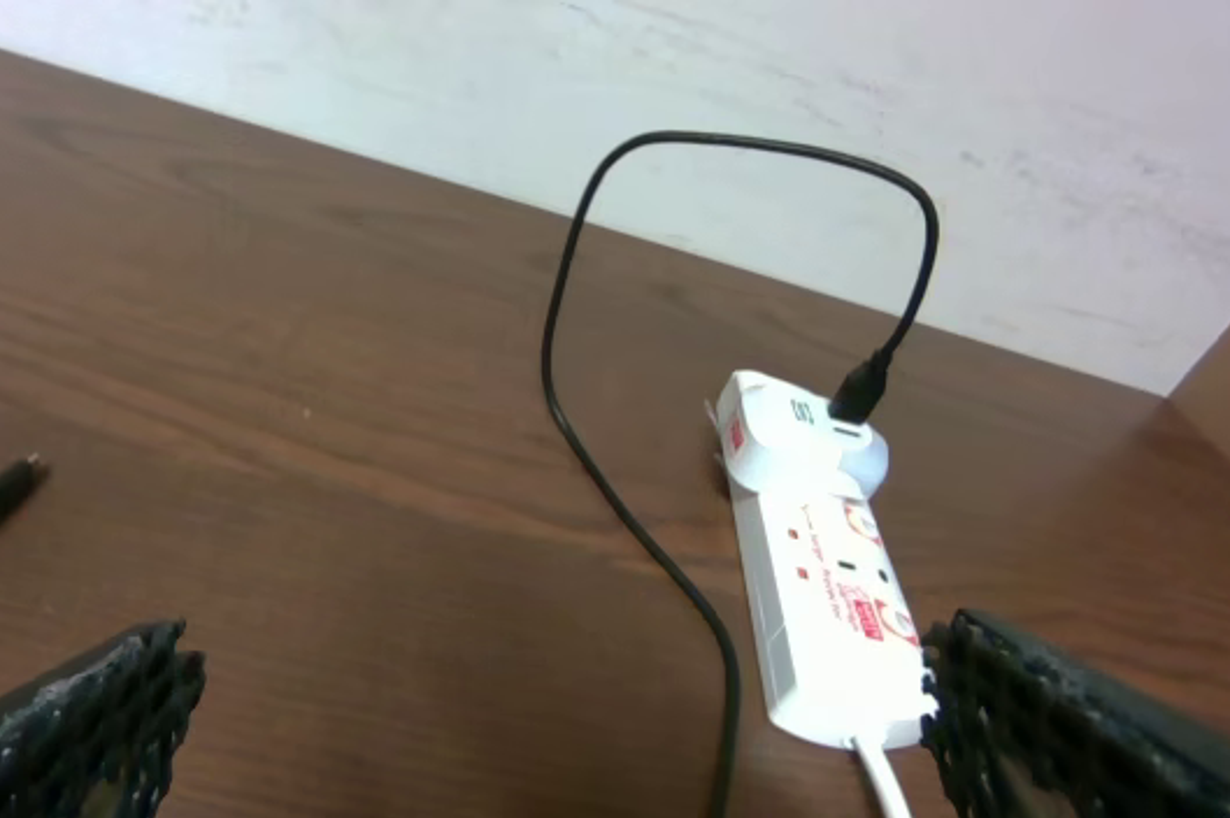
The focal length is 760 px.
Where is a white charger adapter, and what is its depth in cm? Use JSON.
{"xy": [805, 461], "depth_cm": 32.2}
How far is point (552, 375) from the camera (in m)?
0.407
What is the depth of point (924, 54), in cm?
51.0
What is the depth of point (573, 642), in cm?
27.5
